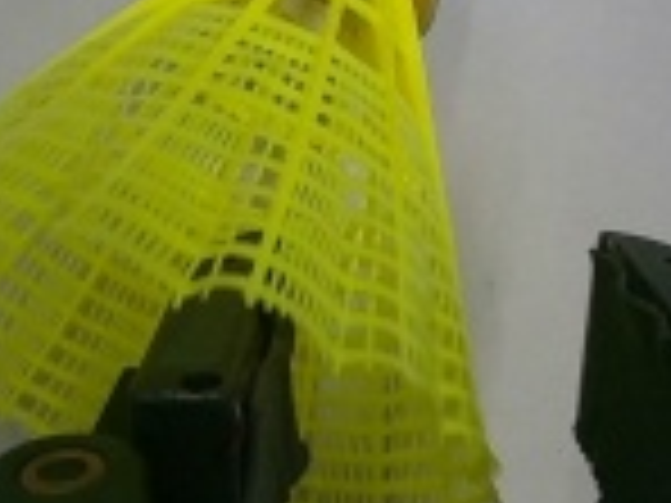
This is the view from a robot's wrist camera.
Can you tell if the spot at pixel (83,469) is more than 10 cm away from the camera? No
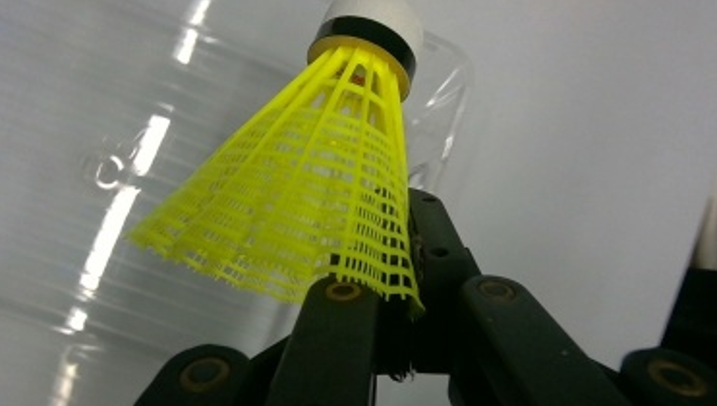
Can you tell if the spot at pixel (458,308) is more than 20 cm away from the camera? No
